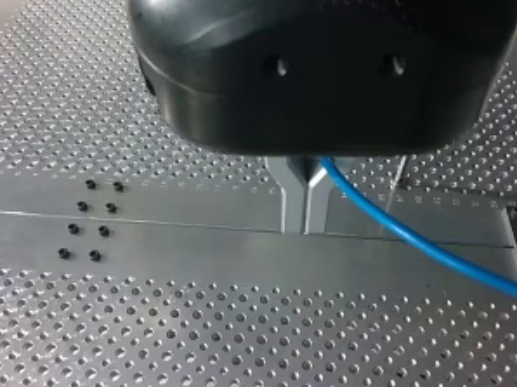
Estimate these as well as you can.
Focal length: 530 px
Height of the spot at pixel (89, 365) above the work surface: 0 mm.
